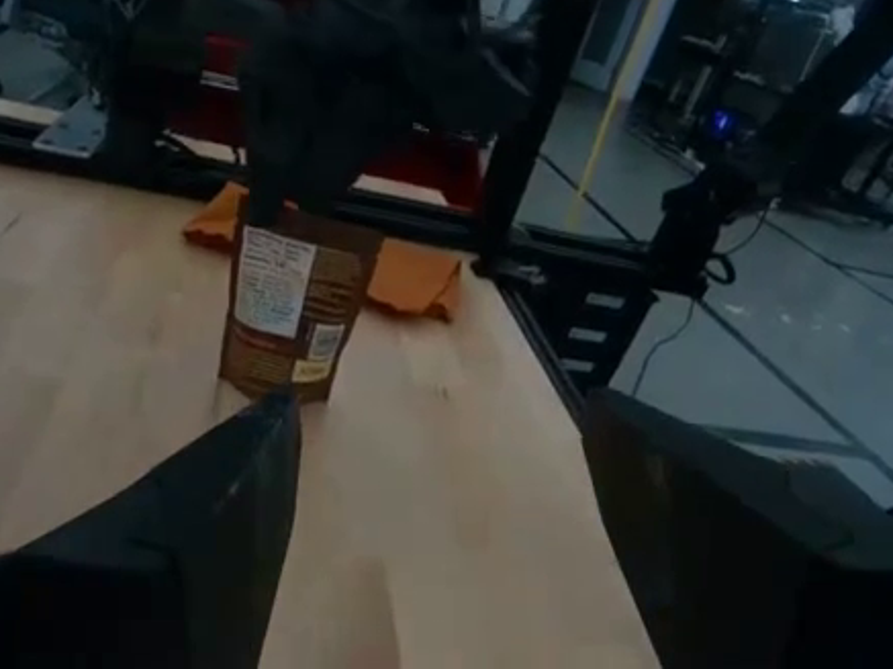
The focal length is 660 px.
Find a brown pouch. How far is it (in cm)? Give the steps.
Pixel: (305, 260)
Edges: (229, 291), (352, 323)
Size in the image = √((352 − 229)² + (323 − 291)²) = 127 px
Actual size ≈ 7.2 cm
Distance from the camera = focal length × actual size ÷ size in the image = 660 × 7.2 ÷ 127 = 37.4 cm
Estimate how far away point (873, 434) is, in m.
2.320
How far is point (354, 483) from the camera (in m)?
0.364
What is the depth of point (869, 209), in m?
4.385
